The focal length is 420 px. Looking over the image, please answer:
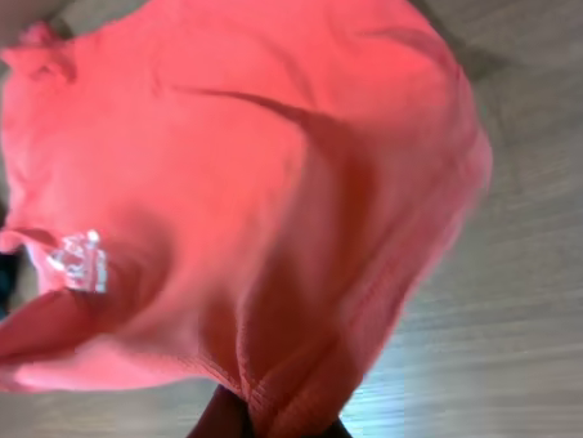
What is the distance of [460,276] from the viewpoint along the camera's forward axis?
36.1 centimetres

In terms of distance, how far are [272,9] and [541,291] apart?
0.324 meters

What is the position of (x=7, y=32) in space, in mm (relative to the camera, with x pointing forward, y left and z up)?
(466, 330, 216)

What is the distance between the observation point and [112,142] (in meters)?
0.460

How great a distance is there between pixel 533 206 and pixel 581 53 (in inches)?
4.43

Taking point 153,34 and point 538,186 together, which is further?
point 153,34

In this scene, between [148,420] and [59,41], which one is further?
[148,420]

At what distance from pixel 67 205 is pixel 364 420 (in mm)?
414

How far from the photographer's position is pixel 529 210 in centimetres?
33.0

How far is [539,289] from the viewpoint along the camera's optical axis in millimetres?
338

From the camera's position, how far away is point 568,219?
0.321m

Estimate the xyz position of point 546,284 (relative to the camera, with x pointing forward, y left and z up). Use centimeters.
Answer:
(33.5, -20.1, -5.1)

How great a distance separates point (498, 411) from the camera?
0.372 m

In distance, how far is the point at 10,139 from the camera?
51.9 cm

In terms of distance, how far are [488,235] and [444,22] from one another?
17.2cm

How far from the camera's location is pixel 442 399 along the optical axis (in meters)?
0.391

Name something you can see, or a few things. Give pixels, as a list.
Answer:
- shirt (242, 202)

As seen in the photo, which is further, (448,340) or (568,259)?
(448,340)
